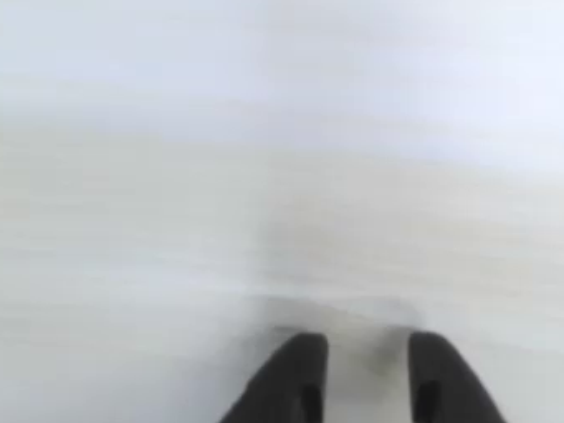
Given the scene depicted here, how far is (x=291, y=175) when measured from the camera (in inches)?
5.17

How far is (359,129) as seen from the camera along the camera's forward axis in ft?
0.425

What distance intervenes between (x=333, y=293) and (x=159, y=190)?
0.047 m

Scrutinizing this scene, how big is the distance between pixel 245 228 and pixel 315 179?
0.065 feet

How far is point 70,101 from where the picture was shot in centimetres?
13.3

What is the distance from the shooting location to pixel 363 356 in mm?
134

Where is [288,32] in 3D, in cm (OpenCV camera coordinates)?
(0.2, -4.1, 12.9)

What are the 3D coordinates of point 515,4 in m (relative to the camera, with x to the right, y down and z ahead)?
(0.052, -0.047, 0.125)

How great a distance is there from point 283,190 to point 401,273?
0.033 metres

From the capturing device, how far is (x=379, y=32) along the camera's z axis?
0.419 ft

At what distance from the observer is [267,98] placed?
0.130m

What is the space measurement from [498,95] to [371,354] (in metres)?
0.066

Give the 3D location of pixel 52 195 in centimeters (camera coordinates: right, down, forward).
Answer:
(-5.3, -0.4, 13.5)

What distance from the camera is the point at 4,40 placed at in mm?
133

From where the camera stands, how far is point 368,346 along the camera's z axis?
134 mm

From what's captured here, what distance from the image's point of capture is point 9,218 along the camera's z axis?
5.37 inches

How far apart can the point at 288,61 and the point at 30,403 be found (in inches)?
3.92
